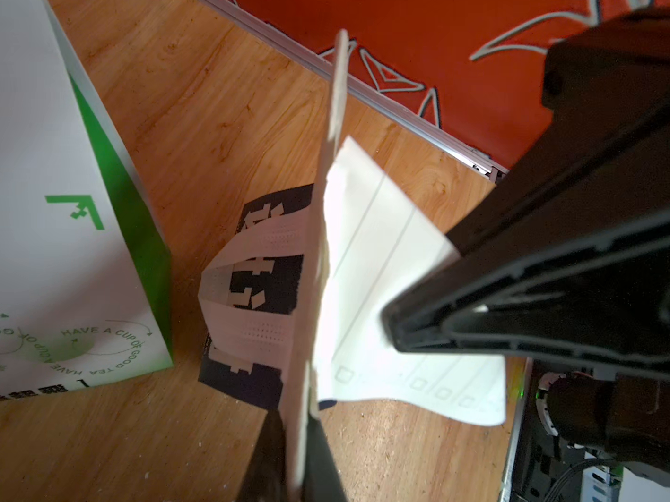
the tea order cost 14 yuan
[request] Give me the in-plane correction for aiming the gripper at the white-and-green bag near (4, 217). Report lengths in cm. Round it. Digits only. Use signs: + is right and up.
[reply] -12, 4
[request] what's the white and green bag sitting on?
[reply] a wood-look surface
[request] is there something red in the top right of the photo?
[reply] yes, there is
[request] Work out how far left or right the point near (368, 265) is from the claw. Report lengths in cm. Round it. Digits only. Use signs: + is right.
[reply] 2
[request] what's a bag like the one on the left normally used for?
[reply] it's used for carrying things like takeout drinks or food.
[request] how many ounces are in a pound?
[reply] 16 ounces
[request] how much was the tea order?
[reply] 14 yuan
